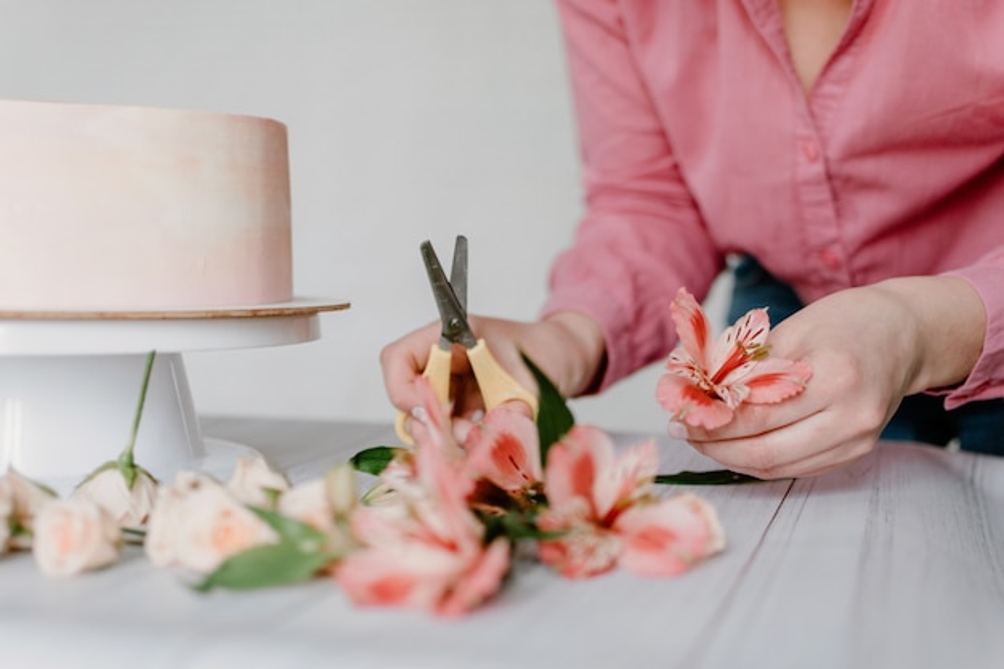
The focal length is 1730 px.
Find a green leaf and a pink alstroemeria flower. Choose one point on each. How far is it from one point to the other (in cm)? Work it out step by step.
Green leaf: at (273, 557), depth: about 73.3 cm
Pink alstroemeria flower: at (425, 536), depth: about 70.7 cm
Gap across the image: about 6.7 cm
Depth gap = 73.3 - 70.7 = 2.6 cm
Total distance = sqrt(gap across the image^2 + depth gap^2) = sqrt(6.7^2 + 2.6^2) = 7.2 cm
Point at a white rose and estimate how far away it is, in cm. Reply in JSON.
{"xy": [201, 525], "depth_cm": 75.2}
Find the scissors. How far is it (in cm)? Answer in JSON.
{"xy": [464, 337], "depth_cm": 100.6}
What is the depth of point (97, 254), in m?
0.94
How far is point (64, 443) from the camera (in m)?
0.96
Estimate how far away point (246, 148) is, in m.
1.00
